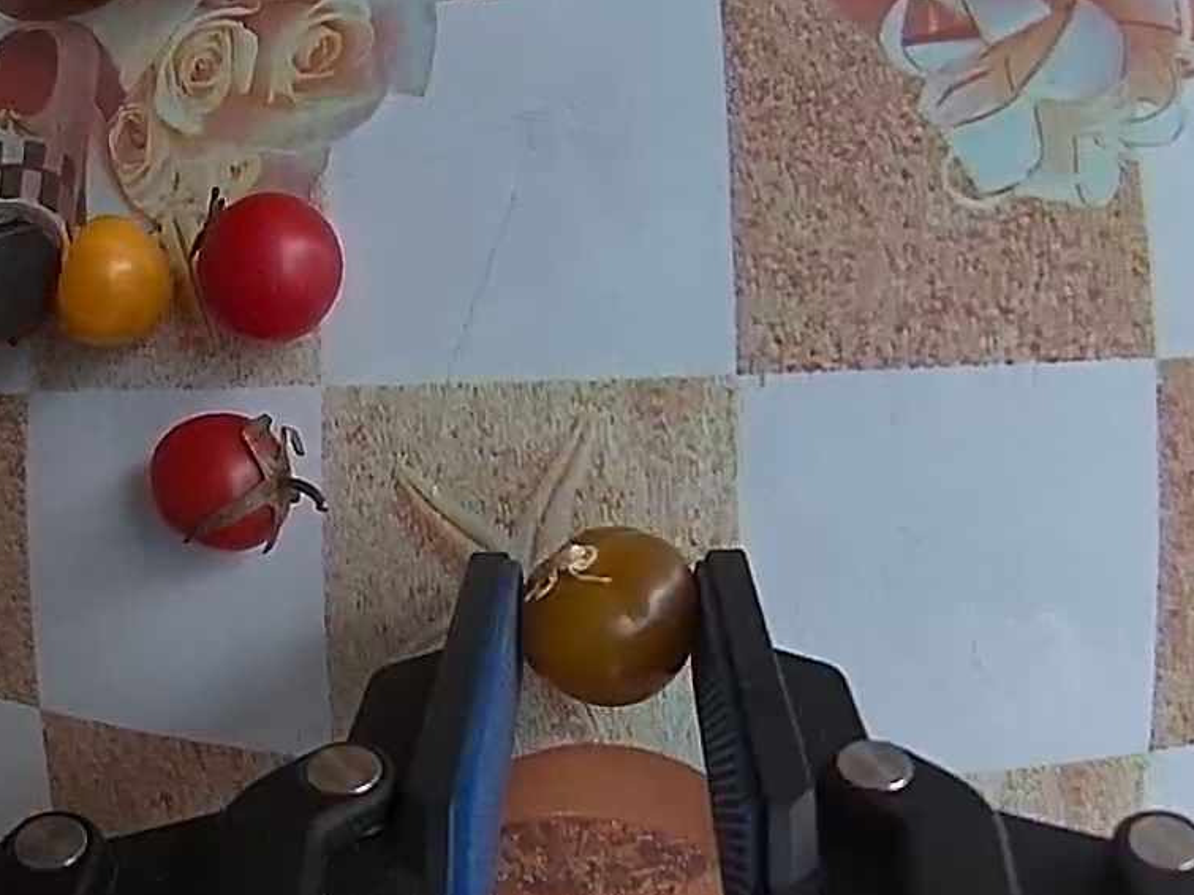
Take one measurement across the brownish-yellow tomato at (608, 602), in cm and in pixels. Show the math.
Real size ≈ 2.1 cm
Edges: (608, 527), (608, 704)
Size in the image = 704 - 527 = 177 px
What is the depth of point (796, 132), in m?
0.146
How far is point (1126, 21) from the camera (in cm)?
13.8
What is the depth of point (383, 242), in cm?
15.5
